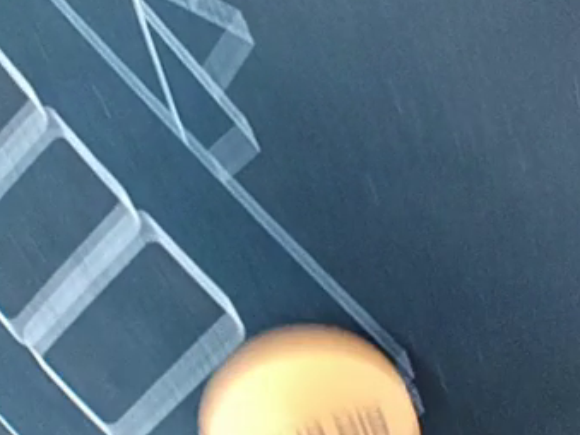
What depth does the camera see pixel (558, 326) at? 132 millimetres
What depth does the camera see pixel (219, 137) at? 132 millimetres
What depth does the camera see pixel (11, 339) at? 132 millimetres
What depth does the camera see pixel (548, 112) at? 132 millimetres
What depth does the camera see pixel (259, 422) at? 120 millimetres
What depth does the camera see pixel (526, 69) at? 133 millimetres
